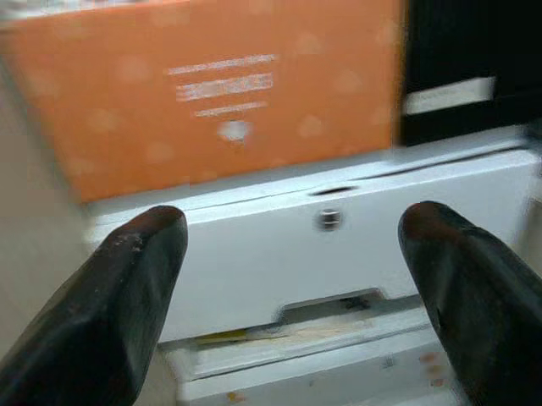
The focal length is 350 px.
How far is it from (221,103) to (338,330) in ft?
1.096

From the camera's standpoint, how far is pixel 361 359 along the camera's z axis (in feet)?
1.491

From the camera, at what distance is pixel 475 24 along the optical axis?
257 millimetres

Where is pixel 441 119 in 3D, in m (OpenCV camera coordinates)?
(0.143, -0.073, 0.292)

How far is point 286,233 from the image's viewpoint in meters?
0.312

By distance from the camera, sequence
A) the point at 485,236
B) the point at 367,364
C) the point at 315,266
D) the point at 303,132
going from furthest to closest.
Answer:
1. the point at 367,364
2. the point at 315,266
3. the point at 303,132
4. the point at 485,236

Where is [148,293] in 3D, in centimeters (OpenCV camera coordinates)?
(-2.6, 1.8, 7.1)

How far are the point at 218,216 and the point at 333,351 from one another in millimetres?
272

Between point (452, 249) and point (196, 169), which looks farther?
point (196, 169)

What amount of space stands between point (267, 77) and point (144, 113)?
95 mm

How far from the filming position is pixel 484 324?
64mm

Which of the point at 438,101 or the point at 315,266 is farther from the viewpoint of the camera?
the point at 315,266

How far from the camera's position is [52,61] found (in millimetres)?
231

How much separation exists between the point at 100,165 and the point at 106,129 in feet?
0.098

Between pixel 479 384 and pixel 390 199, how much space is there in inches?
9.97

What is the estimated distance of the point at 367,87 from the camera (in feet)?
0.883

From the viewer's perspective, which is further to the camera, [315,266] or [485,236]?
[315,266]

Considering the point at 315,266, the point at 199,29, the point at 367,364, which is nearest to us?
the point at 199,29

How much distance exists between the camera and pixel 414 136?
29.6 centimetres

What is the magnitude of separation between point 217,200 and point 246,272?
0.257 feet

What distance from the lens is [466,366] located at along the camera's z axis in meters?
0.070

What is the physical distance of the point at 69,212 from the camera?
0.282 metres

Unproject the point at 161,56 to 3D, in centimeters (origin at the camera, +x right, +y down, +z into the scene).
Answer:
(-7.8, -10.3, 23.8)
